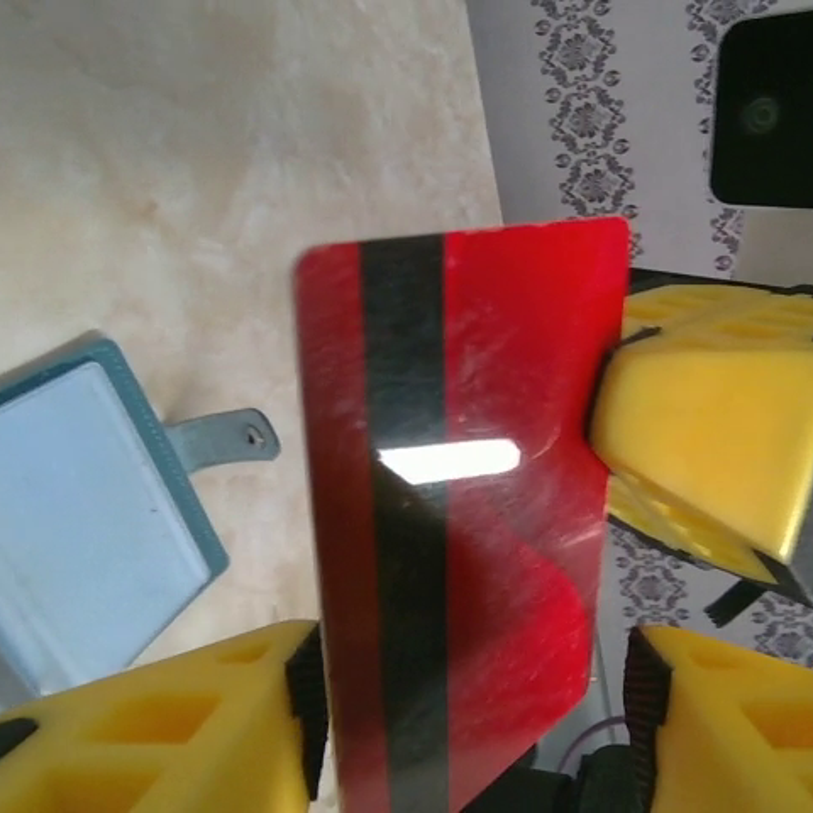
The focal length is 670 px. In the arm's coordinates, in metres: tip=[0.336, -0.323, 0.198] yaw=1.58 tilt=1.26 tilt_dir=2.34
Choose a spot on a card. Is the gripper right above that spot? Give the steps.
Card: pixel (451, 507)
Going straight down, the gripper lands at: (480, 655)
Gap right in the image ~ -0.017 m
Gap up in the image ~ 0.018 m
Image right, in the arm's axes = (cos(yaw), sin(yaw)) = (cos(1.58), sin(1.58)) = (-0.009, 1.000)
Image up, in the arm's axes = (-sin(yaw), cos(yaw)) = (-1.000, -0.009)
Move = gap right * image right + gap up * image up = -0.017 * (-0.009, 1.000) + 0.018 * (-1.000, -0.009) = (-0.018, -0.017) m
Goal = tip + move = (0.336, -0.323) + (-0.018, -0.017) = (0.318, -0.340) m
Length of the move = sqrt((-0.018)**2 + (-0.017)**2) = 0.025 m
Lined up (within 0.02 m)? 0.025 >= 0.02, so no
